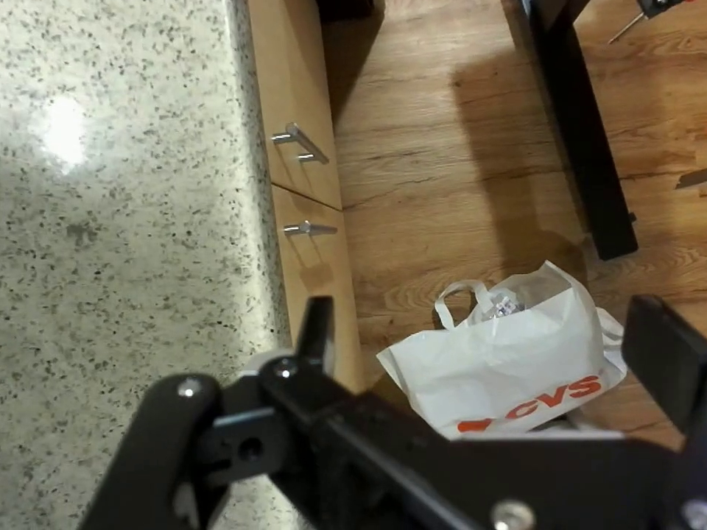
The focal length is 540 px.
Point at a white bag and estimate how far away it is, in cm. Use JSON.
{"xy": [492, 374], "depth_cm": 89.6}
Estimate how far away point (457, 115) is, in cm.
115.3
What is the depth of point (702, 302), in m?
1.143
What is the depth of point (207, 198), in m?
0.338
